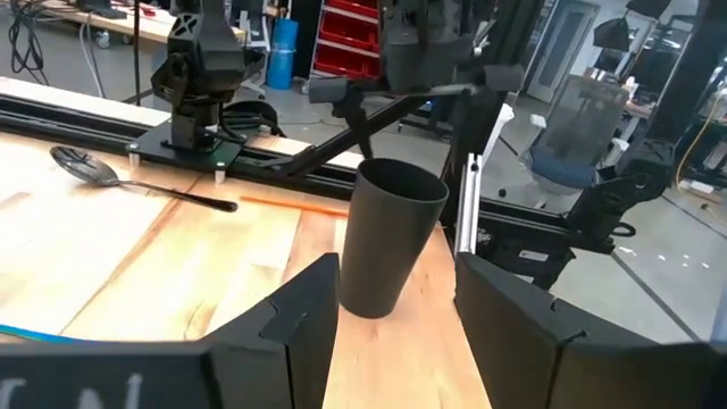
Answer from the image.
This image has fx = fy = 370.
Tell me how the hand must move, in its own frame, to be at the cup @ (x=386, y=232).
Right: 0.2 inches, then down: 2.3 inches, then forward: 6.5 inches
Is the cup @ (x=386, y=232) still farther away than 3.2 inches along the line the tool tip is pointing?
Yes
